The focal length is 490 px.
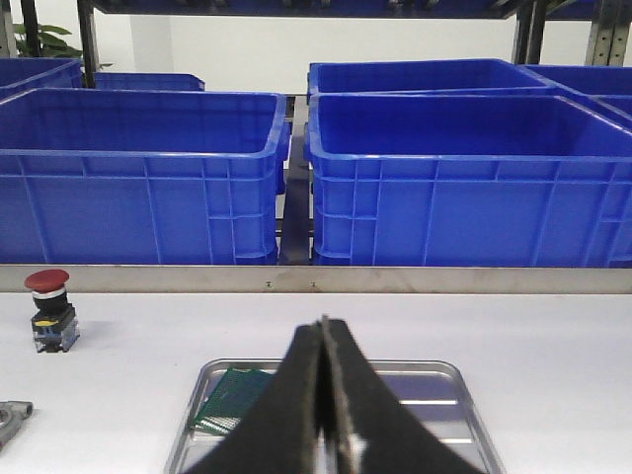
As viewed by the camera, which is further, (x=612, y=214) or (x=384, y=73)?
(x=384, y=73)

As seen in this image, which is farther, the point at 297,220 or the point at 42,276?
the point at 297,220

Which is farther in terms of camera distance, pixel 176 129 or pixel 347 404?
pixel 176 129

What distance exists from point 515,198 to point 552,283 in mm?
127

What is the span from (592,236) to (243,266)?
1.396ft

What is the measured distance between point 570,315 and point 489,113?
1.300ft

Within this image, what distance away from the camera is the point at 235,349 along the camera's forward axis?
0.494 meters

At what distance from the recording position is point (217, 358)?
47.9 centimetres

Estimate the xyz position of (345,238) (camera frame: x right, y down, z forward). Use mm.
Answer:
(39, 16, 598)

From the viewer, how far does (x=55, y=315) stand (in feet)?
1.566

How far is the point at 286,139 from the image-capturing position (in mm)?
663

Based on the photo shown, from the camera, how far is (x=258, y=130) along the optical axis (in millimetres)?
839

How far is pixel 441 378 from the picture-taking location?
447 mm

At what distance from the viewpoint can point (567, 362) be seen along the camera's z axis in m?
0.477

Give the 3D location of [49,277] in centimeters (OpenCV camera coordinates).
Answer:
(-25.4, 5.1, 47.4)

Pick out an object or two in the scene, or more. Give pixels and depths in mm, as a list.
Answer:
- green circuit board (232, 398): 417 mm
- silver tray (444, 379): 446 mm
- red-capped push button (49, 309): 473 mm

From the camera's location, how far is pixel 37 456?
0.360 metres

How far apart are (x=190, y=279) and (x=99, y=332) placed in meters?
0.122
